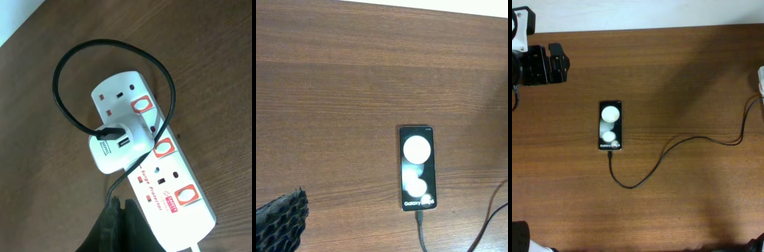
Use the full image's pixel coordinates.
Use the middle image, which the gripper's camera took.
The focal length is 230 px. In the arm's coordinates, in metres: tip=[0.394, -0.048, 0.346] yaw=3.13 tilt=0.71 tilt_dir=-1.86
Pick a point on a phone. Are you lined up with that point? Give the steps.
Phone: pixel (417, 169)
Where the gripper would land if lowered vertically: (371, 183)
Error right in the image: about 0.089 m
Error up in the image: about 0.028 m
Image right, in the arm's axes = (cos(yaw), sin(yaw)) = (cos(3.13), sin(3.13)) = (-1.000, 0.012)
Image up, in the arm's axes = (-sin(yaw), cos(yaw)) = (-0.012, -1.000)
Move = error right * image right + error up * image up = 0.089 * (-1.000, 0.012) + 0.028 * (-0.012, -1.000) = (-0.089, -0.027) m
New position = tip + move = (0.394, -0.048) + (-0.089, -0.027) = (0.305, -0.075) m
Length of the move = sqrt((-0.089)^2 + (-0.027)^2) = 0.093 m
Lined up (within 0.02 m)? 0.093 >= 0.02, so no
